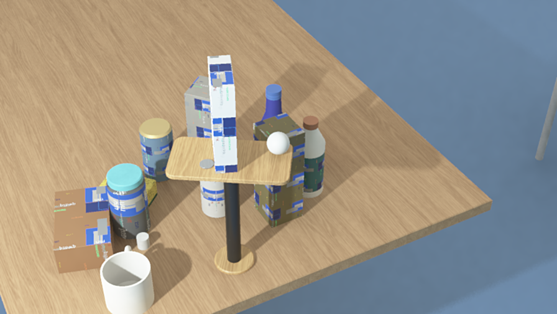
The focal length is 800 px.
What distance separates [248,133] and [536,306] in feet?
3.89

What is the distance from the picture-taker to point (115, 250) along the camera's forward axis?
4.921 ft

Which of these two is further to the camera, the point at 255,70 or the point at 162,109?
the point at 255,70

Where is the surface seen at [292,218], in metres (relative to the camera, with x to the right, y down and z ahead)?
(0.027, 0.120, 1.564)

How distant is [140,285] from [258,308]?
44.08 inches

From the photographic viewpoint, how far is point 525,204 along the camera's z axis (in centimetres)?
279.3

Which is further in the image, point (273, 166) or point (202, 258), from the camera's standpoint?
point (202, 258)

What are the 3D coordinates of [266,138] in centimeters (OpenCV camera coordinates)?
(-2.1, -3.3, 143.2)

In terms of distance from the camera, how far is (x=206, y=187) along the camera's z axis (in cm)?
152.0

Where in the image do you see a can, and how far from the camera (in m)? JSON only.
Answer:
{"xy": [156, 147], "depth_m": 1.590}

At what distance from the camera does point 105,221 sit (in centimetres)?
147.3

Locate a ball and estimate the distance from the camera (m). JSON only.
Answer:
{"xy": [278, 142], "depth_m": 1.311}

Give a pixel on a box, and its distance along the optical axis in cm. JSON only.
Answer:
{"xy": [82, 229], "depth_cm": 145.6}

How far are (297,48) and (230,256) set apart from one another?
0.77 metres

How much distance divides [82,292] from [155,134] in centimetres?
34.3

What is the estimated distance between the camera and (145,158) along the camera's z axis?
5.314 feet

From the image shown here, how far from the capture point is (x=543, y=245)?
8.655 ft

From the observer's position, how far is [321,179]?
1.61m

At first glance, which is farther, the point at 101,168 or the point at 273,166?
the point at 101,168

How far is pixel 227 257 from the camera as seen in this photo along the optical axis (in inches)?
57.76

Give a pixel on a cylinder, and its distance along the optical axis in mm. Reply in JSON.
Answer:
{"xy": [143, 241], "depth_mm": 1487}
